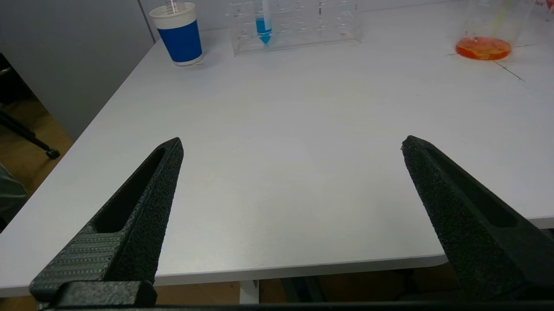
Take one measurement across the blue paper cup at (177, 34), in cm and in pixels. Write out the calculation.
Real span ≈ 6.3 cm
Edge pixels: (162, 38), (198, 31)
Apparent span = √((198 − 162)² + (38 − 31)²) = 37 px
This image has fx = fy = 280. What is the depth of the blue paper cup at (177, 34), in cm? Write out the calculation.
Distance from the camera = focal length × real span ÷ apparent span = 280 × 6.3 ÷ 37 = 47.7 cm
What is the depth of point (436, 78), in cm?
38.2
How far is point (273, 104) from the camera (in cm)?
38.3
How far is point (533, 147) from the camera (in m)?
0.271
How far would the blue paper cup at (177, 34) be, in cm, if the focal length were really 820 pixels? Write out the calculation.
Distance from the camera = focal length × real span ÷ apparent span = 820 × 6.3 ÷ 37 = 139.6 cm
